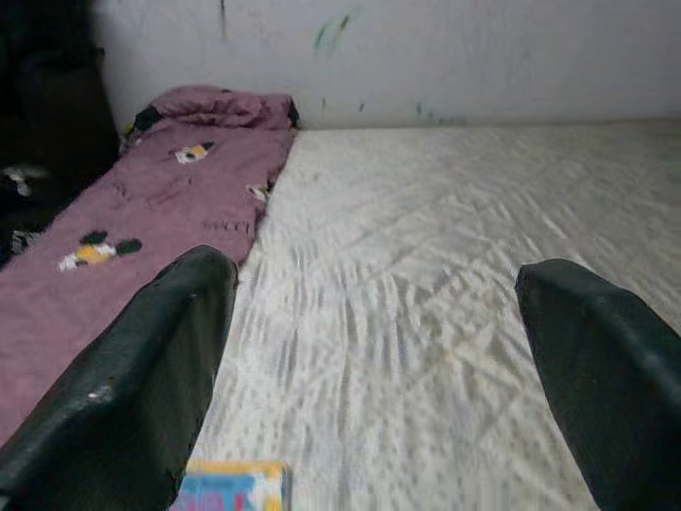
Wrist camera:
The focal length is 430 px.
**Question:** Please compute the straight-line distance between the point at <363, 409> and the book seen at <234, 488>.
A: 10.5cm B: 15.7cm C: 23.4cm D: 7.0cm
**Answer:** B

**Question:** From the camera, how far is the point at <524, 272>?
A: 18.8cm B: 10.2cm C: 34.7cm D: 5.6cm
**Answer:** B

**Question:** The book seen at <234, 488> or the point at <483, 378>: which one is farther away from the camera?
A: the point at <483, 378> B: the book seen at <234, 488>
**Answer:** A

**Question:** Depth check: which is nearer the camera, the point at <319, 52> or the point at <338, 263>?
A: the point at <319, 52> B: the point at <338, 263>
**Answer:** B

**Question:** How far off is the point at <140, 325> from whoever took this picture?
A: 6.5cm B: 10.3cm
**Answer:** A

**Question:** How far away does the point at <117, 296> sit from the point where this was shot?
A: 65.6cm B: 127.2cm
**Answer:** A

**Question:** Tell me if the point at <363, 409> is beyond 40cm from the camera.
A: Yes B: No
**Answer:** A

